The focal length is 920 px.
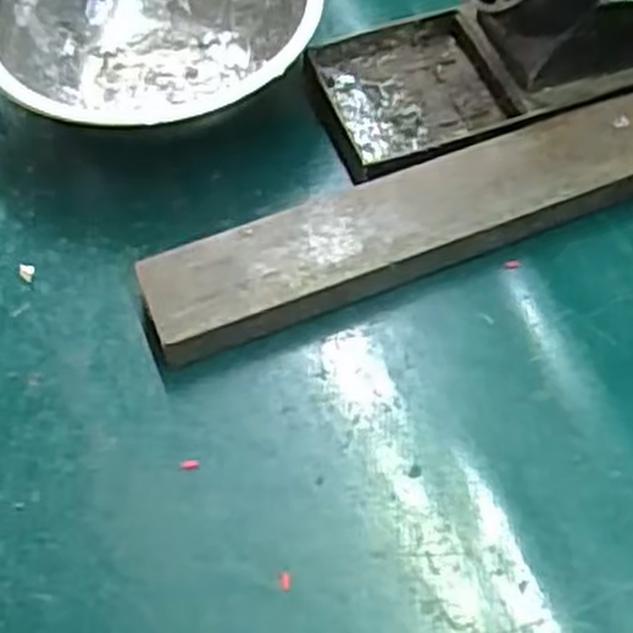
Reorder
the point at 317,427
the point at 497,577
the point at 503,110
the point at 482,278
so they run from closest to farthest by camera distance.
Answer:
the point at 497,577 < the point at 317,427 < the point at 482,278 < the point at 503,110

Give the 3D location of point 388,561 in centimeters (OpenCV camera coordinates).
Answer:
(2.0, 7.0, 26.2)

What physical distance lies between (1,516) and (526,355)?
168mm

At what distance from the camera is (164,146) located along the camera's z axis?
1.149ft

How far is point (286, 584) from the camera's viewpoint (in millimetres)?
260

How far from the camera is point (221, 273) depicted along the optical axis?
300 mm

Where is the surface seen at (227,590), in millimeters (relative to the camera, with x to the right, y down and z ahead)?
(-25, 77, 259)

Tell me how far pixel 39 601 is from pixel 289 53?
0.195 meters

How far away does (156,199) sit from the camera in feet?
1.105

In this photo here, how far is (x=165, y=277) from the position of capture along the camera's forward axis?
301 millimetres

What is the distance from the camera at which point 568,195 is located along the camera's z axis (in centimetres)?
31.3

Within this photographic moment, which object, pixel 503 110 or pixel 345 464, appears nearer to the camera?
pixel 345 464

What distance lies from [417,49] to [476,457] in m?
0.177

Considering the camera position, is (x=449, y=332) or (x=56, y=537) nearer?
(x=56, y=537)

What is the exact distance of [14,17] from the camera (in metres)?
0.358

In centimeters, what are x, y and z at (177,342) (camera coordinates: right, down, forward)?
(-4.4, 0.8, 29.0)

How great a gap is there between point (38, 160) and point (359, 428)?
16.9 cm

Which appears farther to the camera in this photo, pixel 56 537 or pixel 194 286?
pixel 194 286

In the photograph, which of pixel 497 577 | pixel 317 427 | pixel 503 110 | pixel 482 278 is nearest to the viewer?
pixel 497 577

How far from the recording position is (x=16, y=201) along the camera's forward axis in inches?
13.43

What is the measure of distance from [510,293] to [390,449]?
0.070 m

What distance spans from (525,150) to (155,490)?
0.556ft

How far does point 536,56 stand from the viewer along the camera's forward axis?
0.329 metres
